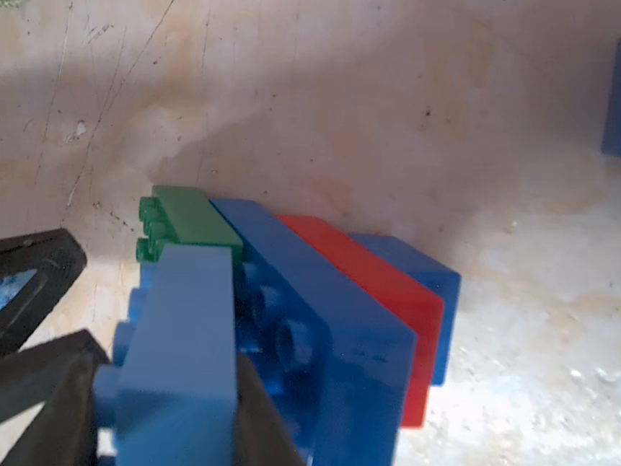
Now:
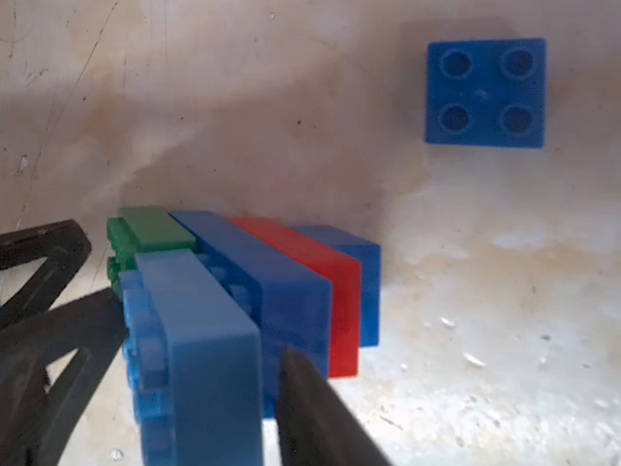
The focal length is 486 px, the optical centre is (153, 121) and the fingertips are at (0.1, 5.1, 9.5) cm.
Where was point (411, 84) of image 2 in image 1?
[593, 80]
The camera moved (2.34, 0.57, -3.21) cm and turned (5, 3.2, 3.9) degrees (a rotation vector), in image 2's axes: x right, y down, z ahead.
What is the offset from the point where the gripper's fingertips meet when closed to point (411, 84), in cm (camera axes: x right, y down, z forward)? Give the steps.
In image 1: (593, 80)
Lens distortion: small
Corrected for the turn = (593, 80) rotated by (-5, -3.2, -3.9) degrees = (541, 96)
Parallax in x = 541 - 411 = 130 px
Pixels from centre = 541 - 153 = 388 px
Depth = (focal length * move right - pixels from centre * move ahead) / parallax = (486 * 2.34 - 388 * (-3.21)) / 130 = (1137.24 - (-1245.48)) / 130 = 2382.72 / 130 = 18.3 cm
Right of the camera = (x - centre x) * depth / focal length = (411 - 153) * 18.3 / 486 = 9.7 cm
Down from the camera = (y - centre y) * depth / focal length = (84 - 121) * 18.3 / 486 = -1.4 cm
Offset = (right, down, depth) - fingertips = (9.7, -1.4, 18.3) - (0.1, 5.1, 9.5) = (9.6, -6.5, 8.8) cm
Would closing now pinch that exact spot? no
